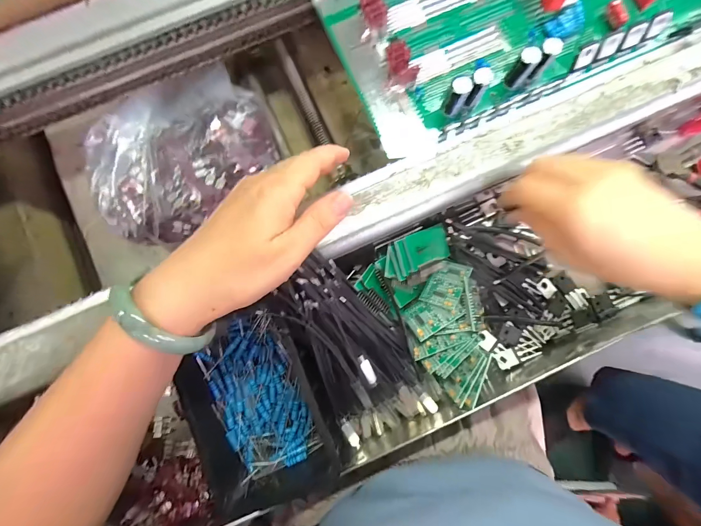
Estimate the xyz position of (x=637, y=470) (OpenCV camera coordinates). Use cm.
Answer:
(83.5, 60.2, 88.5)

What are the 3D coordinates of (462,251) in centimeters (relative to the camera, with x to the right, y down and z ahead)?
(10.5, -1.1, 28.8)

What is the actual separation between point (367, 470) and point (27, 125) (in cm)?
46.8

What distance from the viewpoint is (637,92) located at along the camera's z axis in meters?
0.254

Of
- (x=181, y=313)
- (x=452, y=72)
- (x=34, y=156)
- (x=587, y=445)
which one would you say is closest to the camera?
(x=181, y=313)

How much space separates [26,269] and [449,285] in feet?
1.534

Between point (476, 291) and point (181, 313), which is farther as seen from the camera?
point (476, 291)

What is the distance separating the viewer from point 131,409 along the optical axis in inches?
7.35

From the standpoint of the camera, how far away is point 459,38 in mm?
275

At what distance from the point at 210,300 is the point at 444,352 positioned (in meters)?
0.186

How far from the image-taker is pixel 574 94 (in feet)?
0.836

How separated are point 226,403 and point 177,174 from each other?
0.214 meters

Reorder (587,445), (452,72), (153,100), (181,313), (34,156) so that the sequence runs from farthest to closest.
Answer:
1. (587,445)
2. (34,156)
3. (153,100)
4. (452,72)
5. (181,313)

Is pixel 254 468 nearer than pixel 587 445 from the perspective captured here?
Yes

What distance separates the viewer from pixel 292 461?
25.2 centimetres

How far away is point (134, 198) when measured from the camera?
29.6cm

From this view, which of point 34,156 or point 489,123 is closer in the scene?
point 489,123

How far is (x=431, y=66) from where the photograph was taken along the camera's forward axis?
272mm

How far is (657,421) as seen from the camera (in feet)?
1.895

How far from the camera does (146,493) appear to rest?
0.261 m

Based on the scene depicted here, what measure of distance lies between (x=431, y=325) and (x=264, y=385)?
151mm

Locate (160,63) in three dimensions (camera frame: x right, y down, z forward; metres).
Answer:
(-0.179, -0.188, 0.295)

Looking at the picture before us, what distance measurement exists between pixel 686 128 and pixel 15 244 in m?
0.755
